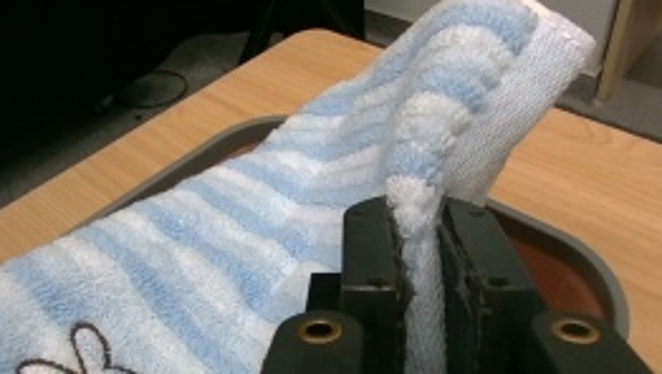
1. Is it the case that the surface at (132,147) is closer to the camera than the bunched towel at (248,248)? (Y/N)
N
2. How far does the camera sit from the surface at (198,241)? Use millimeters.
Roughly 144 mm.
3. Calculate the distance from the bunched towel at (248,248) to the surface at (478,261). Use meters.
Looks like 0.077 m.
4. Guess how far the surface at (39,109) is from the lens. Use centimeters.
131.5 cm, roughly.
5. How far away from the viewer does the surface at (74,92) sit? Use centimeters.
About 135.3 cm from the camera.
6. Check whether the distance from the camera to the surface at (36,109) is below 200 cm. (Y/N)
Y
